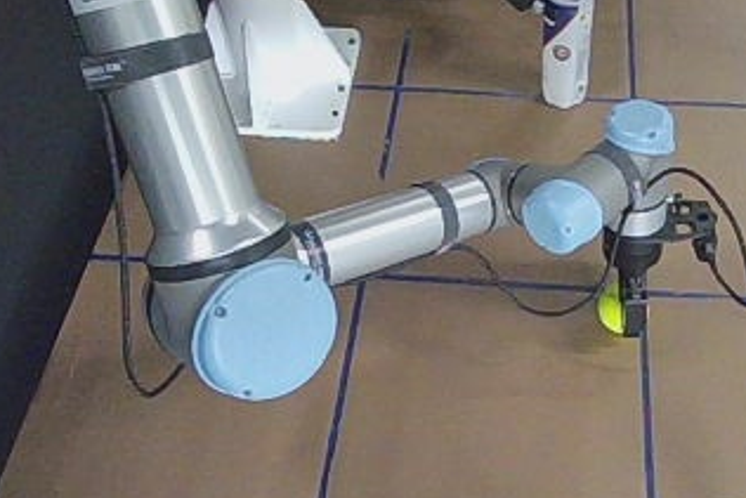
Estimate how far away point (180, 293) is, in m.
0.666
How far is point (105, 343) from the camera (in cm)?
118.1
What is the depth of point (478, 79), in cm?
150.4
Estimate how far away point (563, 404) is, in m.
1.139
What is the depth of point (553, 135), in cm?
141.4
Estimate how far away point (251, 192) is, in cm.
67.9
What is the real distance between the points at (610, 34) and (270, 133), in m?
0.630
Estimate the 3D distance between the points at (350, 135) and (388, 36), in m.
0.261
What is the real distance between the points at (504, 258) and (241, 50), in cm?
53.4
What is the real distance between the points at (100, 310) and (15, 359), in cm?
17.7
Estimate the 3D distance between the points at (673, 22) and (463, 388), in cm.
85.4
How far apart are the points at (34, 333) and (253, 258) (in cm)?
80.7
